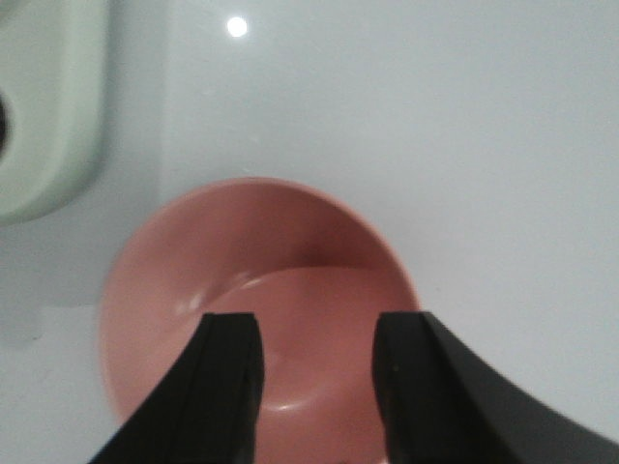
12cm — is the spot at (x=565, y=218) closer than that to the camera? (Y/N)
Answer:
N
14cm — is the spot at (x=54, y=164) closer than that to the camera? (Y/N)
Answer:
N
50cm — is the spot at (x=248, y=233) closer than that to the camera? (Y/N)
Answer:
Y
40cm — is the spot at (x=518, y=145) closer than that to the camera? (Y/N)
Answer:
Y
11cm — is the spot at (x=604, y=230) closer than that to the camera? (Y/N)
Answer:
N
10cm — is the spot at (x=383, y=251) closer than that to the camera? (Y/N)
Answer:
N
